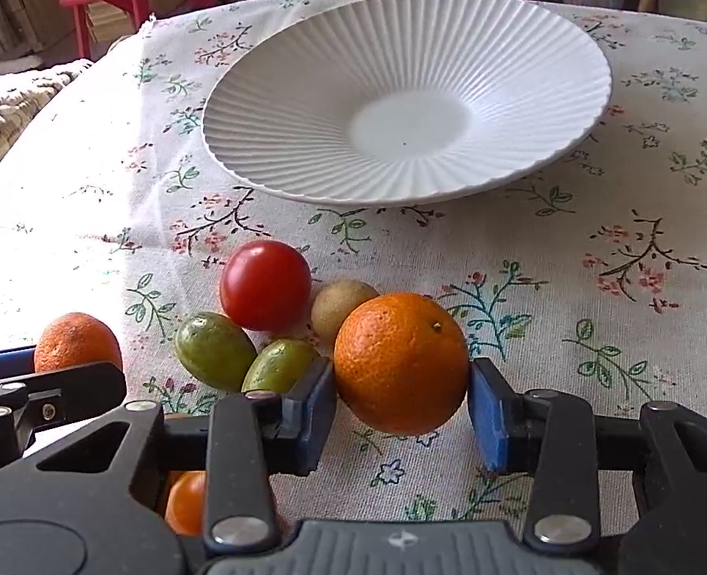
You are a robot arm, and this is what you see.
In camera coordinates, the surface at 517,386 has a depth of 18 cm.
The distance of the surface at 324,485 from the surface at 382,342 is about 7 cm.
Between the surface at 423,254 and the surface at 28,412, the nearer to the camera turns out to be the surface at 28,412.
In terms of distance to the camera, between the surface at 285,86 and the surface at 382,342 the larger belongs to the surface at 285,86.
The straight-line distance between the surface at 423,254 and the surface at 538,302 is 6 cm.
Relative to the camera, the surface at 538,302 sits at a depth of 20 cm.
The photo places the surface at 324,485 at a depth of 18 cm.
